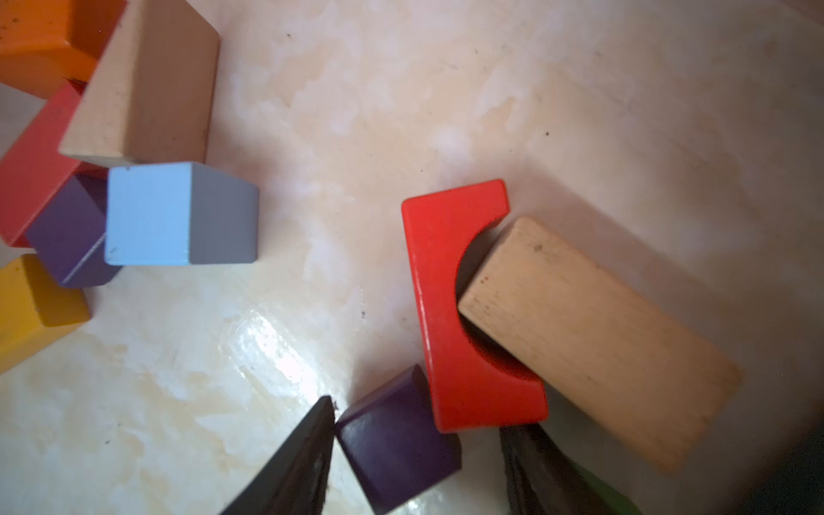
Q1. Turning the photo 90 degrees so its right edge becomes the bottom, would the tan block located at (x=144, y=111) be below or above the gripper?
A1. above

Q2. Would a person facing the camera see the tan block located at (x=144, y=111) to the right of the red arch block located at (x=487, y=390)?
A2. yes

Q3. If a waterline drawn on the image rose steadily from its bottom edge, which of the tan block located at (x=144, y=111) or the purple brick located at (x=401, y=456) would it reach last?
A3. the tan block

